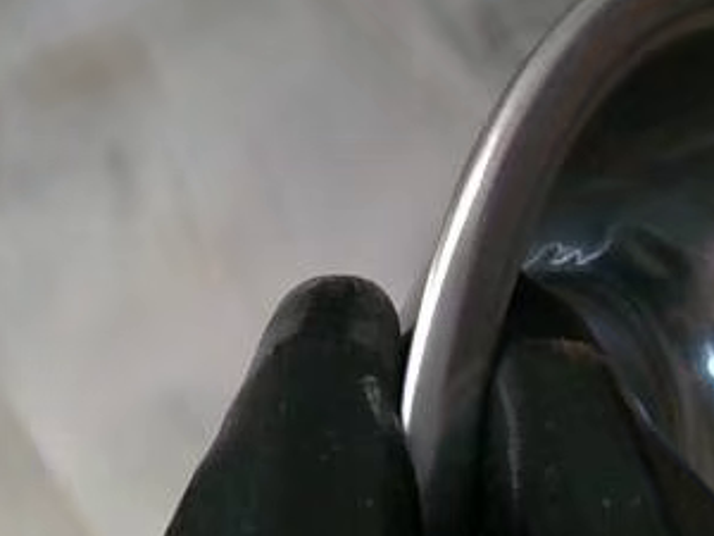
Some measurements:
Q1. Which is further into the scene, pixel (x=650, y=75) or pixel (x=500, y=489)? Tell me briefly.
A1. It's pixel (x=650, y=75).

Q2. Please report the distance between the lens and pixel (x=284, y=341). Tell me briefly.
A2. 7.4 centimeters from the camera.

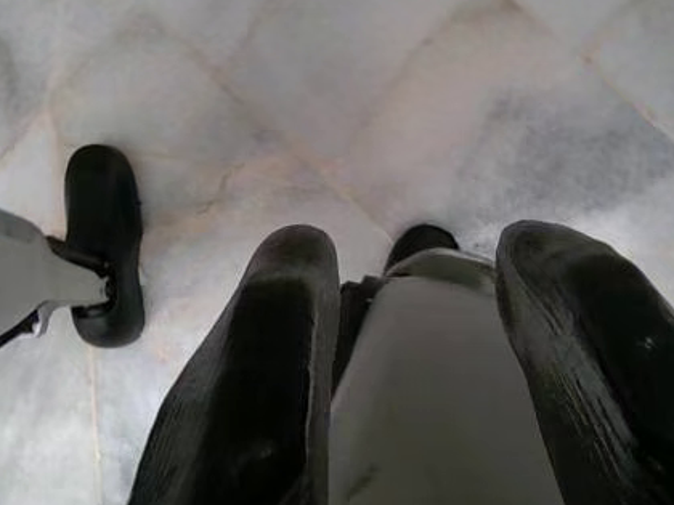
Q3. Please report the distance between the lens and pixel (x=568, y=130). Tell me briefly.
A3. 60.4 centimeters from the camera.

